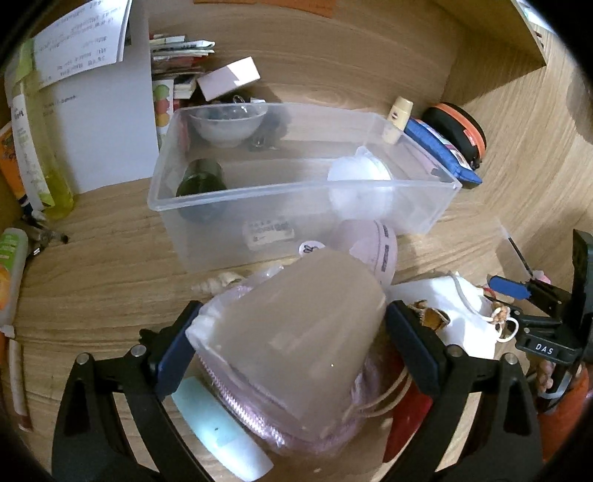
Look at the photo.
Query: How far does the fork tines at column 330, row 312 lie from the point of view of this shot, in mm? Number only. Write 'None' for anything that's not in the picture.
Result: None
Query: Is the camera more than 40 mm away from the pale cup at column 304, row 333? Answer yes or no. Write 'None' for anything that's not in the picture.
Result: yes
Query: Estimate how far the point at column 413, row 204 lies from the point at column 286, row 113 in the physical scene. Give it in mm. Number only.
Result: 173
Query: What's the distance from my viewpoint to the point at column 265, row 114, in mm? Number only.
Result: 232
